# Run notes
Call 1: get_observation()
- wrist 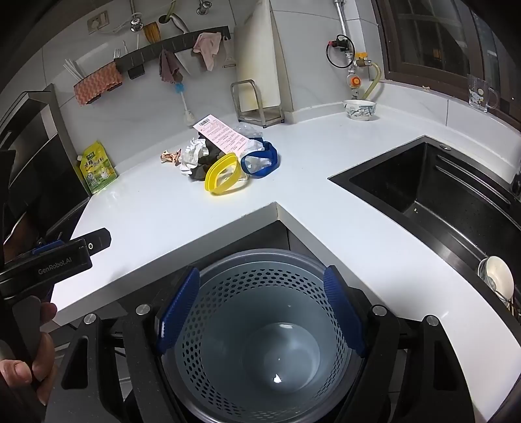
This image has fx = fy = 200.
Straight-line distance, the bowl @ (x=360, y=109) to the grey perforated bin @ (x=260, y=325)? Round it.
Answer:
26 inches.
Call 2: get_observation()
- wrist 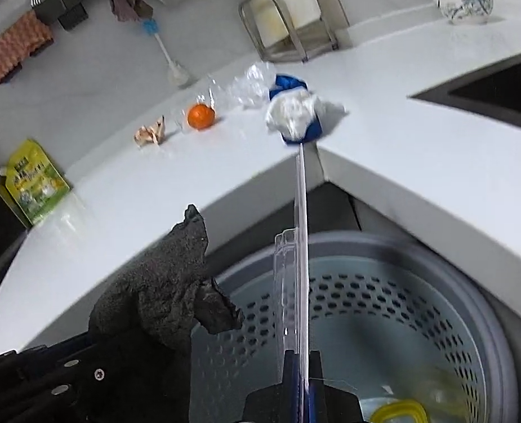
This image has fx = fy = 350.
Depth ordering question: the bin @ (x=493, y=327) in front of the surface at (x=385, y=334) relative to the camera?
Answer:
Yep.
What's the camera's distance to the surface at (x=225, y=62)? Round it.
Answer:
31 inches.
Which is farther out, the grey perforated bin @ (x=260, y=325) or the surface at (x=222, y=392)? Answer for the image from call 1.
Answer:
The grey perforated bin @ (x=260, y=325).
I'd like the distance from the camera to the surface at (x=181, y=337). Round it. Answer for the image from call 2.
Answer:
6 inches.
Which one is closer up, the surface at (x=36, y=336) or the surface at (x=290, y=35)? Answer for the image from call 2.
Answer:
The surface at (x=36, y=336).
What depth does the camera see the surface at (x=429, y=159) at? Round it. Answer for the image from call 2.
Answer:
7 inches.
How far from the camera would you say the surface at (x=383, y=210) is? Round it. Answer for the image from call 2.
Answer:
9 inches.
